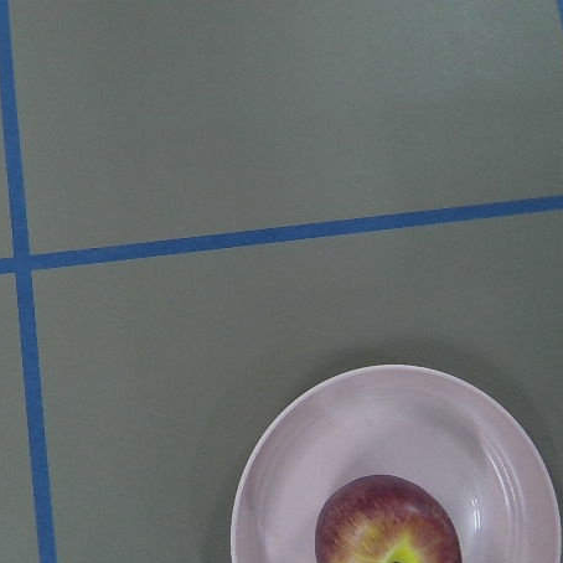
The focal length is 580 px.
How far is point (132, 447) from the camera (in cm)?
36.3
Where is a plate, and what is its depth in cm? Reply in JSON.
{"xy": [280, 497], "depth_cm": 36.0}
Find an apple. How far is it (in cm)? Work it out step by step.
Pixel: (390, 546)
Opposite edges: (315, 535), (456, 535)
Size in the image = 456 − 315 = 141 px
Real size ≈ 7.5 cm
Distance from the camera = focal length × real size ÷ size in the image = 580 × 7.5 ÷ 141 = 30.9 cm
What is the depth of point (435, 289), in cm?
39.0
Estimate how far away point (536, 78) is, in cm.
41.5
